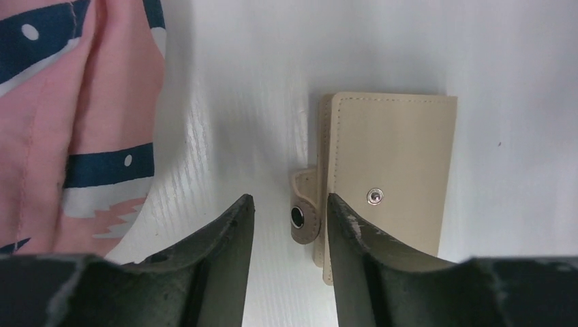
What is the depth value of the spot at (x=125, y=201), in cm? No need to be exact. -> 10cm
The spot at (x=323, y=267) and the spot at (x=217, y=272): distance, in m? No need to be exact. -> 0.10m
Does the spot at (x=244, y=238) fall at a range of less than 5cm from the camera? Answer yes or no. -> No
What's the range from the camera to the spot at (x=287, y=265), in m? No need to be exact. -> 0.18m
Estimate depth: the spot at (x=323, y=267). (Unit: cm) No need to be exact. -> 16cm
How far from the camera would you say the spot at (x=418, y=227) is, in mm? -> 166mm
